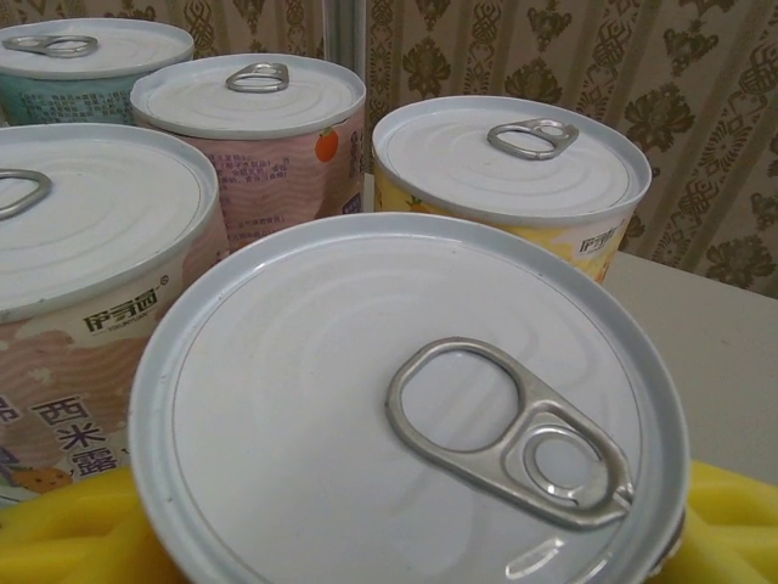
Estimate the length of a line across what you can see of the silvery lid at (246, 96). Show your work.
Physical size ≈ 7.2 cm
Edges: (131, 96), (364, 96)
Size in pixels = 364 - 131 = 233 px
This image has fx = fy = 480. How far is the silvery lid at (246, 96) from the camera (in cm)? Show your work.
Distance from the camera = focal length · physical size / size in pixels = 480 · 7.2 / 233 = 14.8 cm
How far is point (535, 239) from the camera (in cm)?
10.6
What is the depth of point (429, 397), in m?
0.063
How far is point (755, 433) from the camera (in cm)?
13.6
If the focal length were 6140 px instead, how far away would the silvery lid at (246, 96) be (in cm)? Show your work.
Distance from the camera = focal length · physical size / size in pixels = 6140 · 7.2 / 233 = 189.7 cm
